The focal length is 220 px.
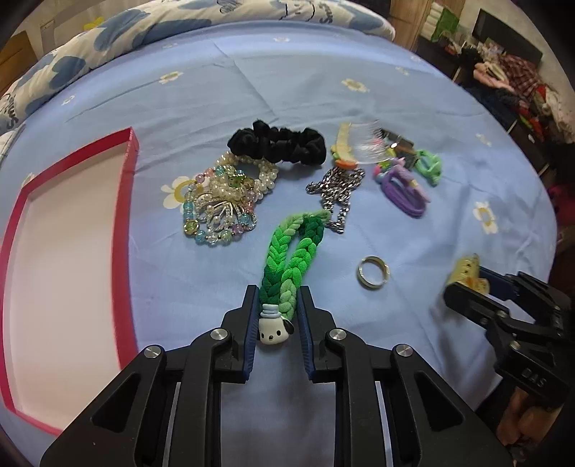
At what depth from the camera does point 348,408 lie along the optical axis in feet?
0.15

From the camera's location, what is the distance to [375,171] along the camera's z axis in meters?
0.20

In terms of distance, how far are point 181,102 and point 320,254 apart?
272 mm

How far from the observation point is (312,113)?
24.4 centimetres

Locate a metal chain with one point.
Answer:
(334, 190)

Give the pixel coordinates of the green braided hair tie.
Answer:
(291, 258)

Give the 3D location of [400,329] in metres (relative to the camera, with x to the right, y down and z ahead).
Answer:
(0.084, 0.063, 0.126)

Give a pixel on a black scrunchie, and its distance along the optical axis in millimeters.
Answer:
(277, 143), 169 millimeters

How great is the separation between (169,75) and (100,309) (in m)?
0.40

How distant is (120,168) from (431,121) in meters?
0.47

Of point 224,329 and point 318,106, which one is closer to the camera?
point 224,329

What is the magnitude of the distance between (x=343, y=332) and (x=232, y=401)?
8.1 cm

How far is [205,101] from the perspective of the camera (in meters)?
0.24

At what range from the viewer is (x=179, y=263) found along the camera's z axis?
144 millimetres

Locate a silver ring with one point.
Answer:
(373, 271)

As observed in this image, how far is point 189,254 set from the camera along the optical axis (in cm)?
14.8

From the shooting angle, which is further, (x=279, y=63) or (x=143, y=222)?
(x=279, y=63)

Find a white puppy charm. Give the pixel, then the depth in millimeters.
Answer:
[275, 327], 111 millimeters

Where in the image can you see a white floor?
(72, 258)

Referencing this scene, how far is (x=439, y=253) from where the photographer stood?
0.517ft

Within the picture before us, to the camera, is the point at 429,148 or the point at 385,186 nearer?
the point at 385,186

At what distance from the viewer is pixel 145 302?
0.13 metres

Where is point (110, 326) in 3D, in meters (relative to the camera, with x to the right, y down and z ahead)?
(-0.118, 0.063, 0.115)
